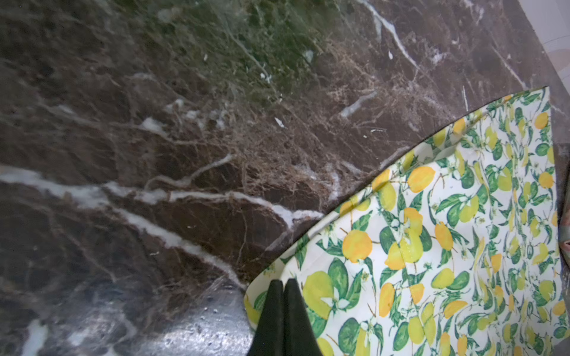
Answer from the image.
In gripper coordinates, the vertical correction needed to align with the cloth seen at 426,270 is 1.9 inches down.
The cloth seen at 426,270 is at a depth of 6.4 inches.
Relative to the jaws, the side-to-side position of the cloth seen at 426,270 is 4.6 inches right.
